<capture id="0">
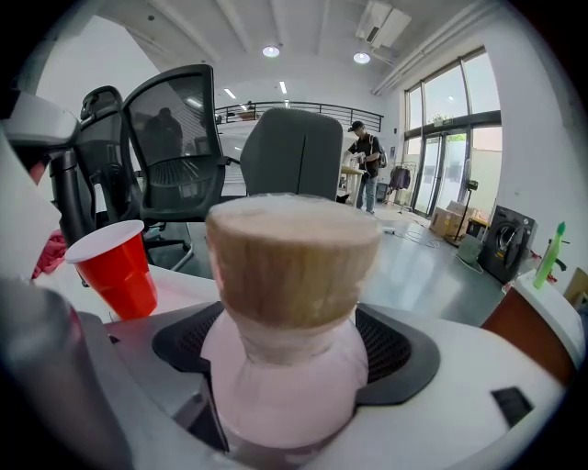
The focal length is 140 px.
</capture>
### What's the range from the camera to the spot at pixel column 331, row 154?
470 mm.

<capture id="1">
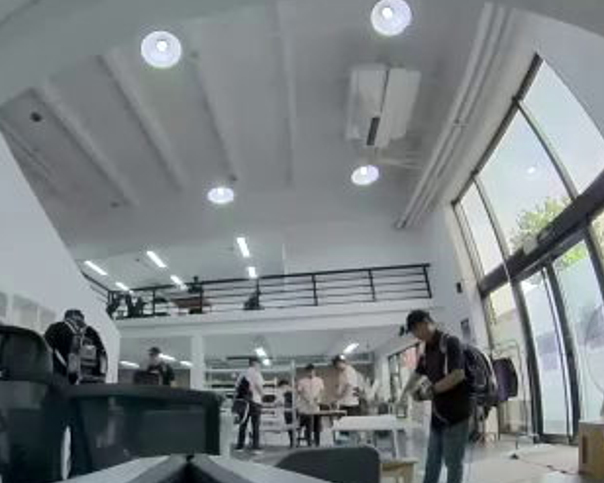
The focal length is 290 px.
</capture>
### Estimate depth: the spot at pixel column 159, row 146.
4774 mm.

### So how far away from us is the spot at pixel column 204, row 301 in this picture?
5801 mm.

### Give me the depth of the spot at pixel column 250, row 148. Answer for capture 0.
443 mm.

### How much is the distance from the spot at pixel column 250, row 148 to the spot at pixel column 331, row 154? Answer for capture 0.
299 mm.

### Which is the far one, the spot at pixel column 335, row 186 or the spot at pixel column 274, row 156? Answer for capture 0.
The spot at pixel column 335, row 186.

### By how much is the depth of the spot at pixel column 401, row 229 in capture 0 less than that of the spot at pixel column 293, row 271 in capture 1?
4218 mm.

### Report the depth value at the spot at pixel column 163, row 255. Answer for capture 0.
892 mm.

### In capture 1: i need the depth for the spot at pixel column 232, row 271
6144 mm.

